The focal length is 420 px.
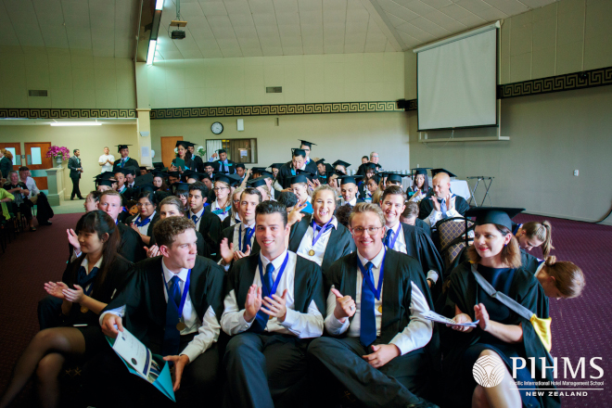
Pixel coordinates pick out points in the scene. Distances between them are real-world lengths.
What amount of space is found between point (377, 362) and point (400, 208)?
1.58 meters

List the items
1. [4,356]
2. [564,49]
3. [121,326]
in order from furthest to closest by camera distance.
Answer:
[564,49]
[4,356]
[121,326]

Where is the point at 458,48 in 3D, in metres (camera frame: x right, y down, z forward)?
(4.10, -4.18, 11.31)

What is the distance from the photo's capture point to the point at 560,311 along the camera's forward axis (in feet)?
13.4

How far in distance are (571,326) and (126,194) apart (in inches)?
266

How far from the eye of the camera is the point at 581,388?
277 cm

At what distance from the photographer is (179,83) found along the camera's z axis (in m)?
14.0

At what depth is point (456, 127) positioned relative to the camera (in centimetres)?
1173

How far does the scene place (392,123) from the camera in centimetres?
1402

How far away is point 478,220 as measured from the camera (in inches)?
96.3

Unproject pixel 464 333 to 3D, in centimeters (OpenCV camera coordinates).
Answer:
(84, 68, 222)

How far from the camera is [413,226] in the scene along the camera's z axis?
3.43 meters

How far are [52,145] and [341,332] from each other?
16.1m

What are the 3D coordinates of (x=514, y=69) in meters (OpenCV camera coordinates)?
(5.02, -3.25, 10.14)

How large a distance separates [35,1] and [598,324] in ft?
45.8

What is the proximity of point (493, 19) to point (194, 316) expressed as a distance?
10.8 meters

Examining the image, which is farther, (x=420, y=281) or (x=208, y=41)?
(x=208, y=41)

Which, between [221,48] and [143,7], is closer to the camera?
[143,7]

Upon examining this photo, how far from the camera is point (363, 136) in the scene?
14.1 m

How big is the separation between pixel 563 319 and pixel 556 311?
211 mm

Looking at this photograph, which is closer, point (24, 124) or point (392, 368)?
point (392, 368)

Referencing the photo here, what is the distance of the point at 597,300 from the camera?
4.35 m

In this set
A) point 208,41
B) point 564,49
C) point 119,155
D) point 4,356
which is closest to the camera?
point 4,356
